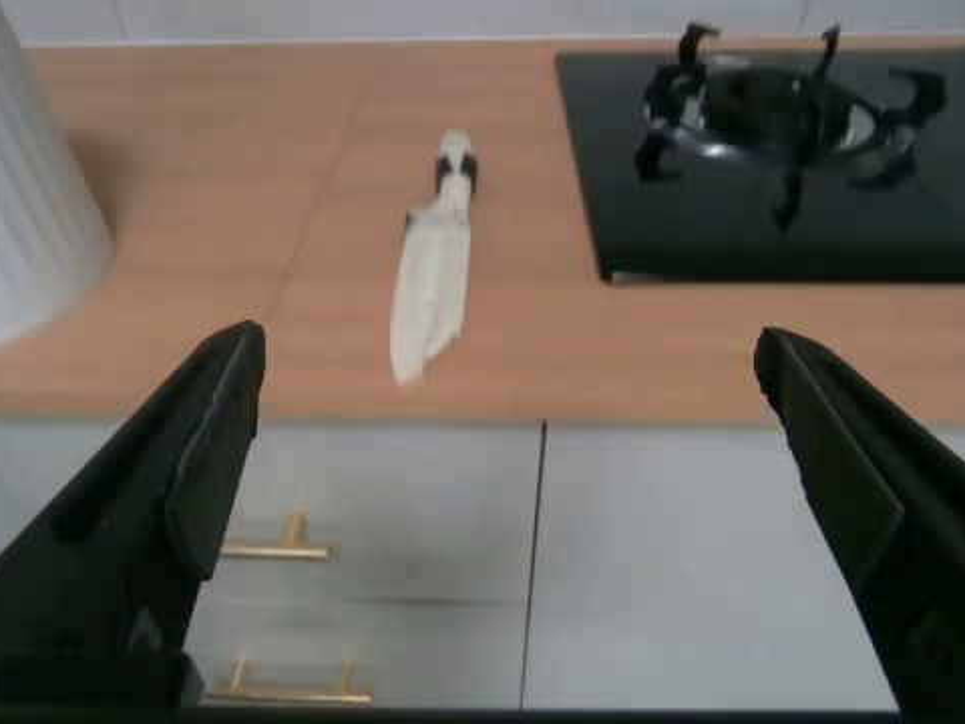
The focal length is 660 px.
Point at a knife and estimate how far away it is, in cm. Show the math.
Location: (435, 262)
Edges: (401, 254), (469, 263)
Size in the image = √((469 - 401)² + (263 - 254)²) = 69 px
True size ≈ 4.0 cm
Depth = focal length · true size / size in the image = 660 · 4.0 / 69 = 38.3 cm
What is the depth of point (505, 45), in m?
0.656
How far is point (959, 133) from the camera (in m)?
0.507
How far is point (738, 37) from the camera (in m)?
0.726
